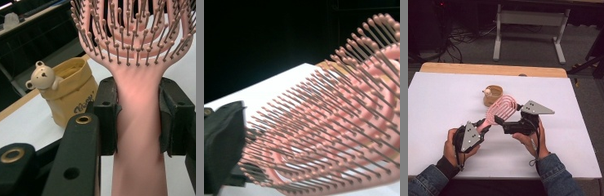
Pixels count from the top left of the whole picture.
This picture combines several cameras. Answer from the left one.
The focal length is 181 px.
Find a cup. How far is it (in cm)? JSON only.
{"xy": [69, 93], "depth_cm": 23.1}
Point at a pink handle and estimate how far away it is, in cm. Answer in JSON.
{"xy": [139, 108], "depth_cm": 9.5}
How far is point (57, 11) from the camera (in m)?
1.10
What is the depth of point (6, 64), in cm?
143.4
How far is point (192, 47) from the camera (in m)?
0.33
